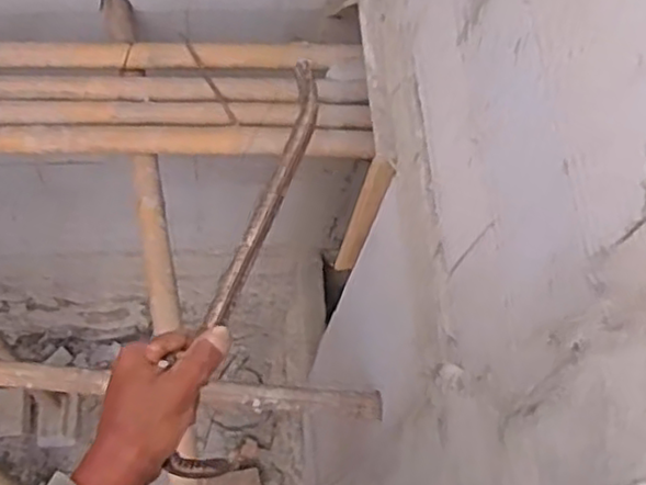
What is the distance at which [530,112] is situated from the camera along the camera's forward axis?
2.928ft

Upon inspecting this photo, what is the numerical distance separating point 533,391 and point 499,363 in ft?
0.338

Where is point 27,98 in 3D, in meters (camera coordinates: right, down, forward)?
(-0.724, -0.354, 1.792)

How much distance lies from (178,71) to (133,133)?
0.265 metres

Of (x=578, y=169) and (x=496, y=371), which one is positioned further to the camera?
(x=496, y=371)

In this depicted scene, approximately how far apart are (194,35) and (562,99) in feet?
5.173

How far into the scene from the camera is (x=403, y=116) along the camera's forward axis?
4.606 ft

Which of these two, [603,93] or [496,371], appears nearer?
[603,93]

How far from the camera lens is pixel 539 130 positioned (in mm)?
869

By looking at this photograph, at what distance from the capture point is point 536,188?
881 mm

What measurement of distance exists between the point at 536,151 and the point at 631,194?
20.8 centimetres

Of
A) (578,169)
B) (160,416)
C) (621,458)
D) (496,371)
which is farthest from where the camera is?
(496,371)

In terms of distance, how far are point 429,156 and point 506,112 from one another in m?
0.312

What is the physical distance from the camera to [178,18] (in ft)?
7.020

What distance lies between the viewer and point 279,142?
1.924m

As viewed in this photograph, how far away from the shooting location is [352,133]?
1.991 metres

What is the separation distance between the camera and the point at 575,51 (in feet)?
2.581

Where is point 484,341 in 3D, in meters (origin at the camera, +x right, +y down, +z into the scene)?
(0.214, 0.134, 1.034)

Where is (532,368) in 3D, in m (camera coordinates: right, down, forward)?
(0.233, 0.142, 0.872)

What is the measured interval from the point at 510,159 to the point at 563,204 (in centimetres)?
16.4

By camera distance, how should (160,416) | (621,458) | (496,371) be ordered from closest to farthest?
(160,416), (621,458), (496,371)

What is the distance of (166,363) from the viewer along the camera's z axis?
1.698ft
